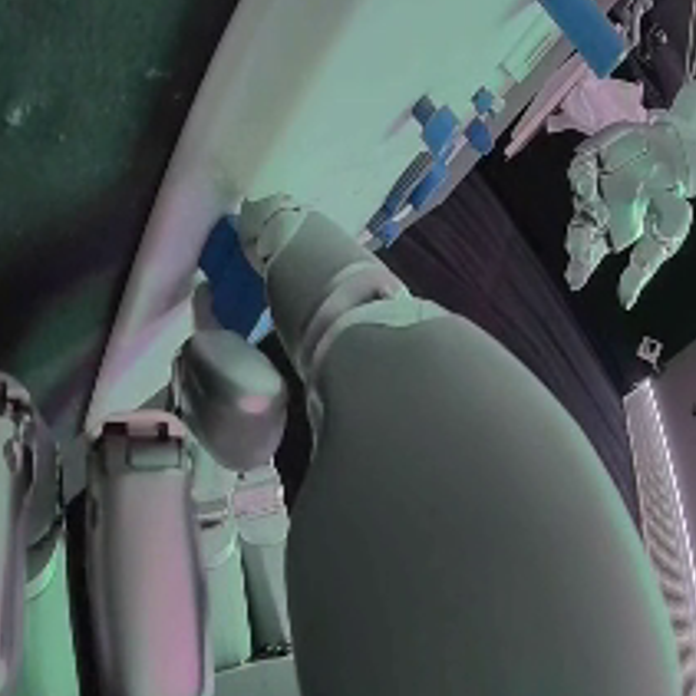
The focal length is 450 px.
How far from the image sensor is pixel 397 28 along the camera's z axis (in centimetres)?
8.4

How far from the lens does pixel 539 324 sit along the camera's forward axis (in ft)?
6.699

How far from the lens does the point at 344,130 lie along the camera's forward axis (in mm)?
105

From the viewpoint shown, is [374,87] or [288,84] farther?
[374,87]

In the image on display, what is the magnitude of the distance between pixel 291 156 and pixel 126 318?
0.060m

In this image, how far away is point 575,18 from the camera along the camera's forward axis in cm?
13.8

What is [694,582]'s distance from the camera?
55.01 inches

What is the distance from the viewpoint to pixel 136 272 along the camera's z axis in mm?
106

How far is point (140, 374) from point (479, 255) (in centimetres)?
193.6

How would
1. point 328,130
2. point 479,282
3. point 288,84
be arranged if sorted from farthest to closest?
point 479,282 > point 328,130 > point 288,84

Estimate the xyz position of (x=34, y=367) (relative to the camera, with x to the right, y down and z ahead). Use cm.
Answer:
(-7.9, 0.3, 9.6)

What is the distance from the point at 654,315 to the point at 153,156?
127.26 inches

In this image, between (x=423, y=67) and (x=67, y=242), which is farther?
(x=423, y=67)

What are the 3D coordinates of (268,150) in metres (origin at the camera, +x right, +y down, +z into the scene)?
(-0.015, -0.031, 0.084)

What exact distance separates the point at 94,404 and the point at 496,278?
6.449 feet

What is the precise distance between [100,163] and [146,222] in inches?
1.05

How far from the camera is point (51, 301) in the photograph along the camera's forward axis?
0.284 ft

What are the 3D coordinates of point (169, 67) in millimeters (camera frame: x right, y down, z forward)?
(-32, -42, 73)

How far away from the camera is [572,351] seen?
2234 millimetres

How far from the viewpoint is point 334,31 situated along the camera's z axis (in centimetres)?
7.1

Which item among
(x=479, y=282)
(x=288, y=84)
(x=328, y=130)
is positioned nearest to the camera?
(x=288, y=84)

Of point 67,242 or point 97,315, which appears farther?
point 97,315

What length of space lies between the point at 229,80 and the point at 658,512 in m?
2.376
